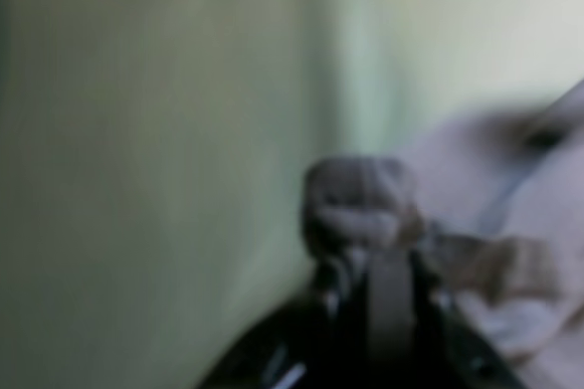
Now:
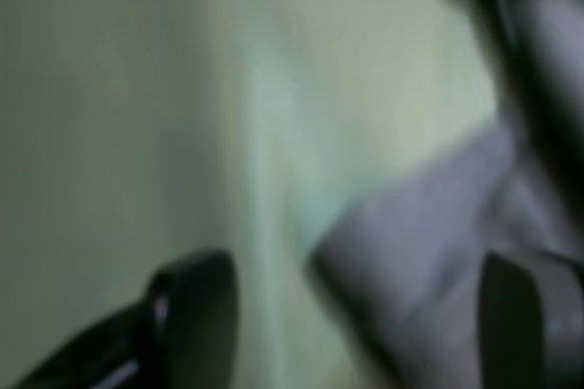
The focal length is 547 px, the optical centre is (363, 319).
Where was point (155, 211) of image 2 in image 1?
[300, 62]
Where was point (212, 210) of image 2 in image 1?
[326, 67]
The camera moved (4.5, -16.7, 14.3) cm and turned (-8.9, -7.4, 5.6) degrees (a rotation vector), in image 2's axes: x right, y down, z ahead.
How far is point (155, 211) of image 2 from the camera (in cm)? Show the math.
Same point in image 1: (300, 62)
Lens distortion: small
Corrected for the turn = (300, 62) rotated by (8.9, 7.4, -5.6) degrees = (337, -43)
Shift in y = -43 − 211 = -254 px
Pixels from centre = -43 − 319 = -362 px
Depth = (focal length × move down − pixels from centre × move ahead) ÷ shift = (547 × (-16.7) − (-362) × 14.3) ÷ (-254) = (-9134.9 − (-5176.6)) ÷ (-254) = -3958.3 ÷ (-254) = 15.6 cm
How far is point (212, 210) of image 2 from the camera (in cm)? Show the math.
Same point in image 1: (326, 67)
Lens distortion: small
Corrected for the turn = (326, 67) rotated by (8.9, 7.4, -5.6) degrees = (366, -42)
Shift in y = -42 − 210 = -252 px
Pixels from centre = -42 − 319 = -361 px
Depth = (focal length × move down − pixels from centre × move ahead) ÷ shift = (547 × (-16.7) − (-361) × 14.3) ÷ (-252) = (-9134.9 − (-5162.3)) ÷ (-252) = -3972.6 ÷ (-252) = 15.8 cm
